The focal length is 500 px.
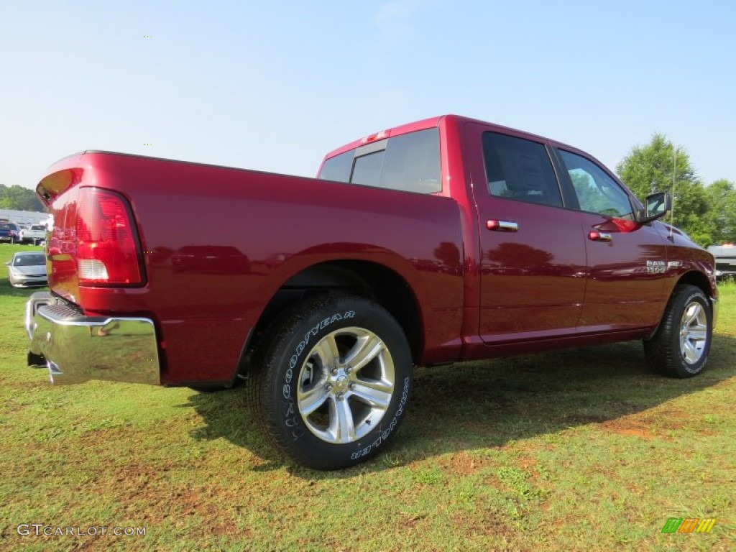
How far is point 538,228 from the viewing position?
320 centimetres

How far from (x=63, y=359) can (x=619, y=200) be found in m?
3.95

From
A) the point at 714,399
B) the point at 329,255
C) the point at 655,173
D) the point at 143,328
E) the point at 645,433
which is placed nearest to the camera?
the point at 143,328

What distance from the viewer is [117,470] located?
2.38 meters

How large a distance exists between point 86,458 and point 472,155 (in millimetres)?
2678

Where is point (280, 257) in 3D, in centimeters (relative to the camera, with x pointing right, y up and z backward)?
(-38, 8, -220)

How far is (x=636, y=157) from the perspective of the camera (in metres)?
47.7

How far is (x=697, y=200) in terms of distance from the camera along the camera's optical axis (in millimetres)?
44094

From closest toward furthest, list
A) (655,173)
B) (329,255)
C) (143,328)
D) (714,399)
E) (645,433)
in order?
(143,328)
(329,255)
(645,433)
(714,399)
(655,173)

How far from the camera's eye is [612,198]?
4.01 meters

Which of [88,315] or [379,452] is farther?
[379,452]

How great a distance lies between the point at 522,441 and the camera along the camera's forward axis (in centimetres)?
277

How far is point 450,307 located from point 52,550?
2.03 m

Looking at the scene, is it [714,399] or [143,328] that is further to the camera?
[714,399]

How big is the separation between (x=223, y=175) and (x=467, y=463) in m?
1.76

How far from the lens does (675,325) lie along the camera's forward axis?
4.28 metres

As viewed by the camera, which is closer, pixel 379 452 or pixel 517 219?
pixel 379 452

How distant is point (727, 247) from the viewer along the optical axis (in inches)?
669

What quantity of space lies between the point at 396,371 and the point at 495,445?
0.70 m

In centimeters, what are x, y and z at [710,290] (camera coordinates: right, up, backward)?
(321, -13, -473)

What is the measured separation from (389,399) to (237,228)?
114 cm

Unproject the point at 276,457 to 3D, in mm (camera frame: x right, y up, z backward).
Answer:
(-462, -916, -2545)

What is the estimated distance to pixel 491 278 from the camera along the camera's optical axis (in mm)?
2932
